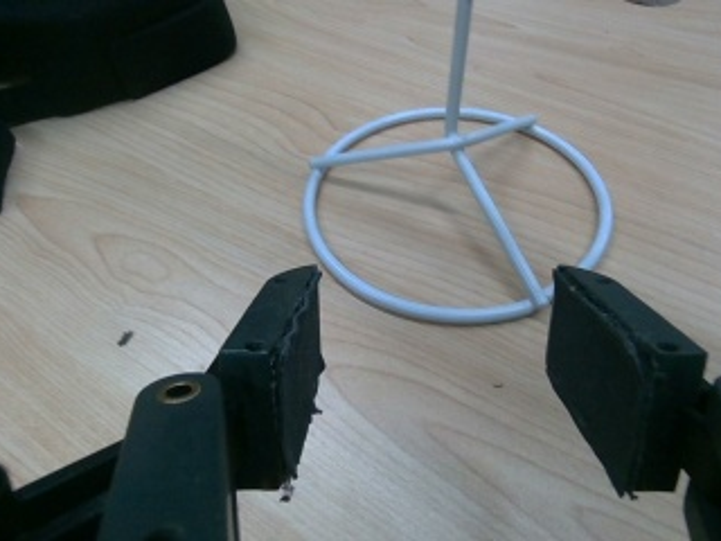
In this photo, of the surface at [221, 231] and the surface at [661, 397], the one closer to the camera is the surface at [661, 397].
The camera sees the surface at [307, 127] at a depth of 26.7 cm.
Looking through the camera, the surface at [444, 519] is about 13.9 cm away.
